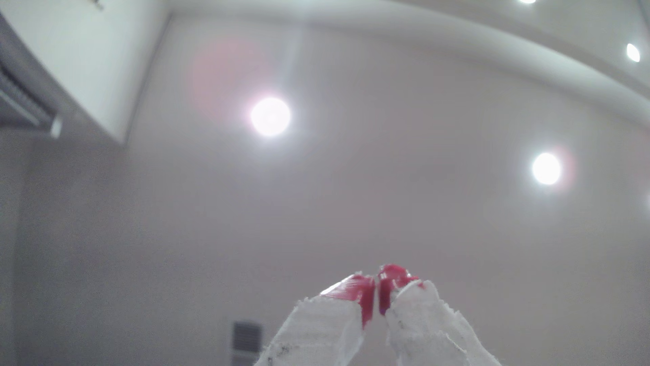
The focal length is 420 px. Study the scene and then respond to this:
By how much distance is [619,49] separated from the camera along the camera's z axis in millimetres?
1175

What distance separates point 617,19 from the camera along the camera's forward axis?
115.7 cm
